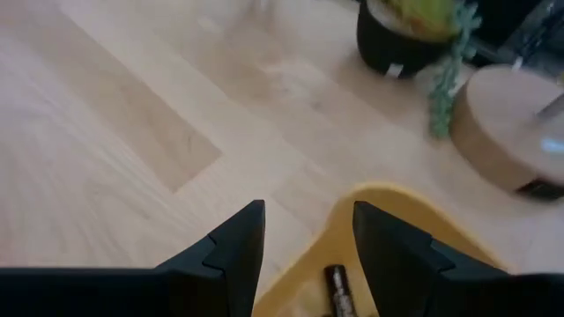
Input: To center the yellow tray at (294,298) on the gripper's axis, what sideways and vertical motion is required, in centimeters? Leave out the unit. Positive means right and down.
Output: -0.4, 8.2
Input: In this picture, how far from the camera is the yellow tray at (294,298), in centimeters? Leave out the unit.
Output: 17.0
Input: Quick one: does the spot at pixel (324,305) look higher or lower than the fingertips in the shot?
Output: lower
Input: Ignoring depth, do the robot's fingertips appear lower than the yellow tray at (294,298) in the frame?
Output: no
